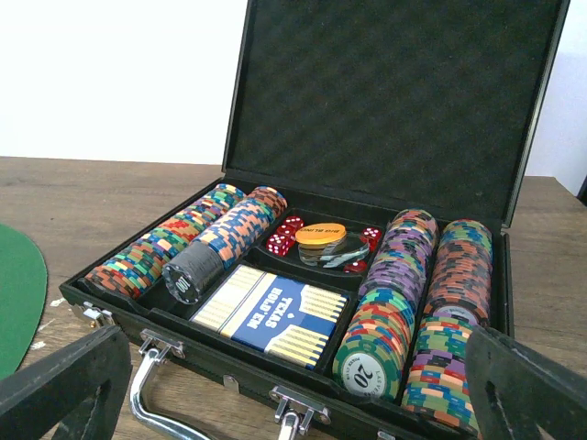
As shown by the wrist cam, the gripper reaches the case lid at (400, 100) in aim by moving up.
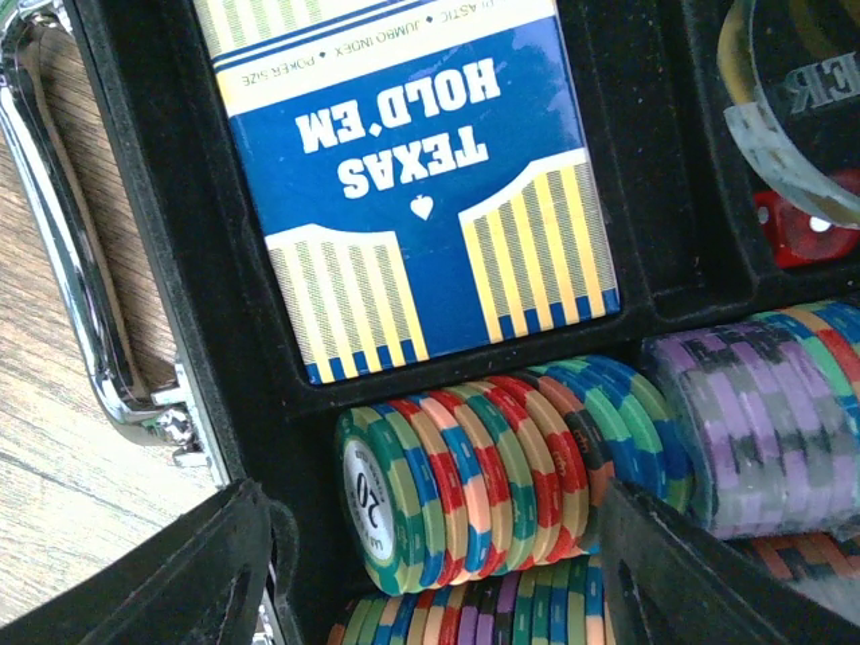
As shown by the wrist cam, the gripper reaches the black case at (694, 261) in aim by moving up.
